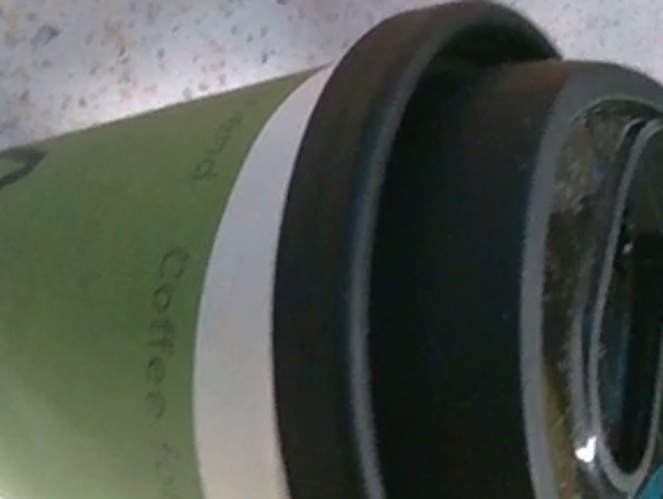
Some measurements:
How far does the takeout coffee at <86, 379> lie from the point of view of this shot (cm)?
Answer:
The takeout coffee at <86, 379> sits about 10.9 centimetres away.
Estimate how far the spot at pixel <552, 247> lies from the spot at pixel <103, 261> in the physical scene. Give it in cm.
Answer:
About 5.3 centimetres, straight-line.
